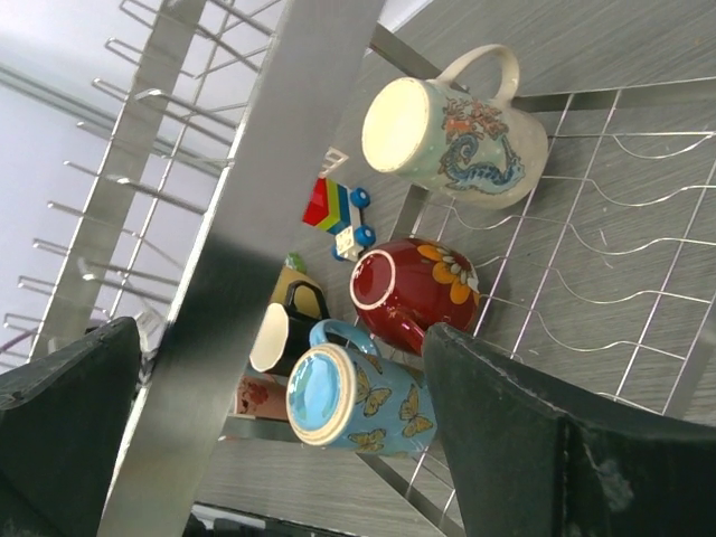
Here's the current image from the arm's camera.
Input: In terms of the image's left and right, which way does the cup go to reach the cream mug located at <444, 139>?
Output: right
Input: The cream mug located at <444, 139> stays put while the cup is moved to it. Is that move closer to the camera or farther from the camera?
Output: closer
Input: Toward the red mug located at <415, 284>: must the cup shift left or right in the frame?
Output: right
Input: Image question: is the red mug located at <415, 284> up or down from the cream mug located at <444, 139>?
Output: down
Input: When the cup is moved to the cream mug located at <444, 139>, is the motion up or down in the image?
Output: up
